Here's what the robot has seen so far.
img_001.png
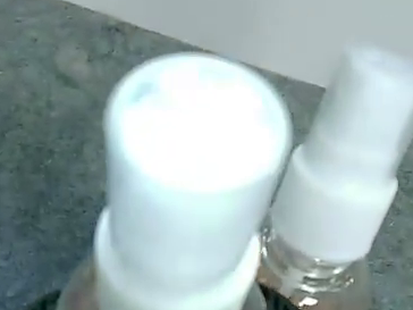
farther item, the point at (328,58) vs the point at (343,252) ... the point at (328,58)
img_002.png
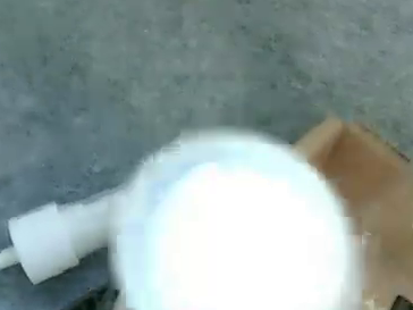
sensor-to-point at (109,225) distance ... 16.4 cm
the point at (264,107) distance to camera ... 21.4 cm
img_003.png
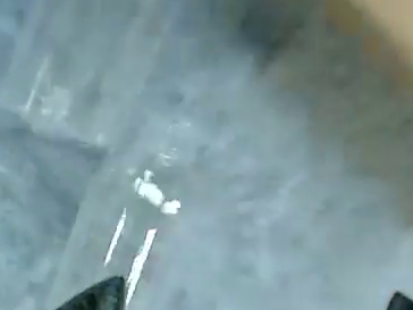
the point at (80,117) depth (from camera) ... 18.2 cm
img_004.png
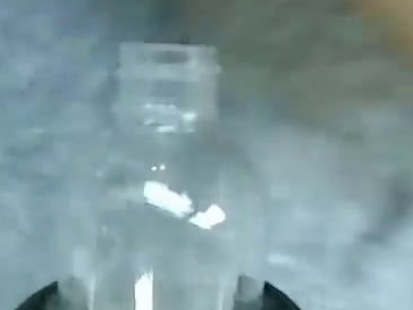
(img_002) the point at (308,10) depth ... 24.2 cm
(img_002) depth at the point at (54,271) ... 15.9 cm
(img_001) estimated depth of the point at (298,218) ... 10.6 cm
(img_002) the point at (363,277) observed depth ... 18.0 cm
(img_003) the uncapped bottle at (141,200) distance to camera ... 18.8 cm
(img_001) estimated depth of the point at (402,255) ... 23.1 cm
